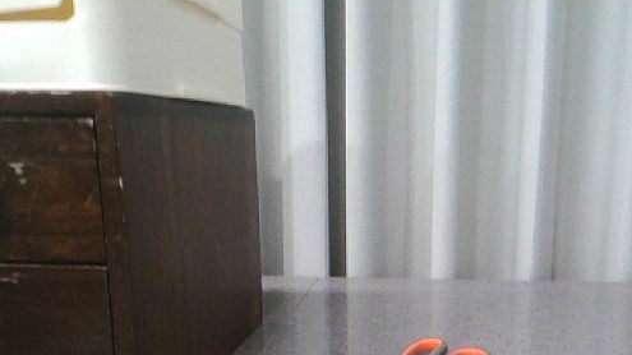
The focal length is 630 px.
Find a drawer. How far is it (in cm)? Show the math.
Pixel: (49, 176)
Endpoints: (52, 119), (52, 262)
Size in pixels = 262 − 119 = 143 px
Actual size ≈ 8.0 cm
Distance = focal length × actual size / size in pixels = 630 × 8.0 / 143 = 35.2 cm
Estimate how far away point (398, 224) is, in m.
0.816
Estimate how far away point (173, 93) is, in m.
0.414
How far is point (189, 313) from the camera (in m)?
0.449
